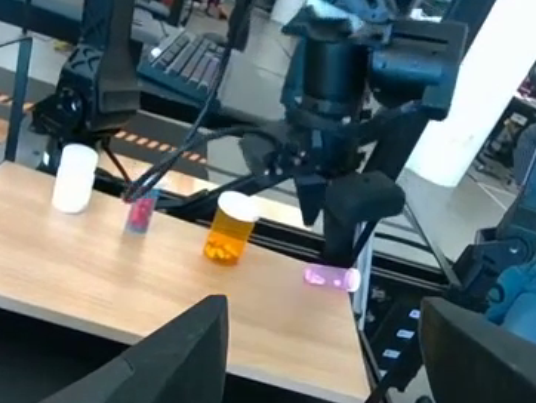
After a horizontal mirror of the image, is the pink white-capped bottle at x=323, y=274 found to the right or left of the white cap at x=79, y=156?
left
If the pink white-capped bottle at x=323, y=274 tows the white cap at x=79, y=156 behind it, which way is the pair heading in the image, right or left?
right
